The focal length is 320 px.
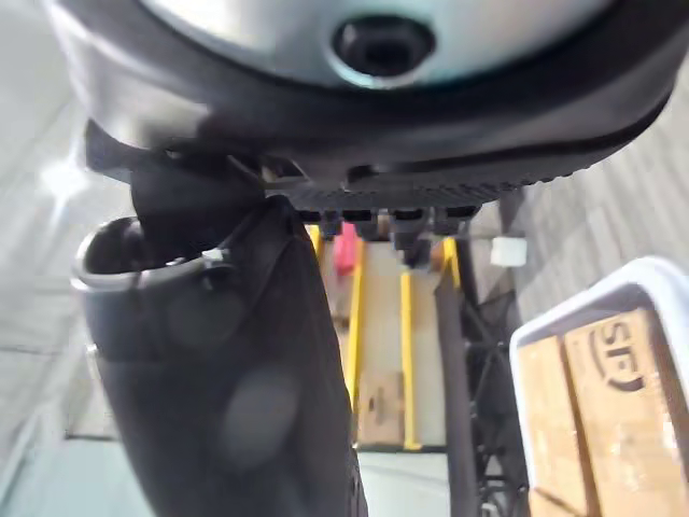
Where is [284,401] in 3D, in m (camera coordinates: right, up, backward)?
(-0.013, -0.027, -0.063)

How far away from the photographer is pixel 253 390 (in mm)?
60

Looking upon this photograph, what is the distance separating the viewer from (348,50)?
1.70 inches

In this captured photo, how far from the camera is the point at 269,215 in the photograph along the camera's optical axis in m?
0.065

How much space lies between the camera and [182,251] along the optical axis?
5.9cm

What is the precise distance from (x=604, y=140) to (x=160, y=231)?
8.0 cm

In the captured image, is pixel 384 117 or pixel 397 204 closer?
pixel 384 117

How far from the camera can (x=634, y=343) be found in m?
0.330

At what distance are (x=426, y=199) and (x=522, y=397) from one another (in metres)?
0.582

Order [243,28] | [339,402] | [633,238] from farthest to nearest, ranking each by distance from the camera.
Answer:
[633,238] → [339,402] → [243,28]

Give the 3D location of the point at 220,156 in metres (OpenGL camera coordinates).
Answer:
(-0.024, 0.020, -0.060)

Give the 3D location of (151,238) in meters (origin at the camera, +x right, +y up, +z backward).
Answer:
(-0.037, 0.005, -0.060)

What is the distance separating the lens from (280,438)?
64 mm

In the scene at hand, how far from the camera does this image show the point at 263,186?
69mm

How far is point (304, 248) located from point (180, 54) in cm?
4.0

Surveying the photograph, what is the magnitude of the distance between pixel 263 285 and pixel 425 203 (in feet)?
0.158

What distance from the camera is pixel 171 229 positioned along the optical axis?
0.060m

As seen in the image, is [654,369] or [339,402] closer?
[339,402]

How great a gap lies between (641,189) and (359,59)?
127.6 centimetres

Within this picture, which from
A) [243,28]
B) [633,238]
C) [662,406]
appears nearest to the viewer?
[243,28]

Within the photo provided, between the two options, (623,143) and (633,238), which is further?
(633,238)

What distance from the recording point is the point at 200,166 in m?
0.060

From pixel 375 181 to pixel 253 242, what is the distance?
27 mm
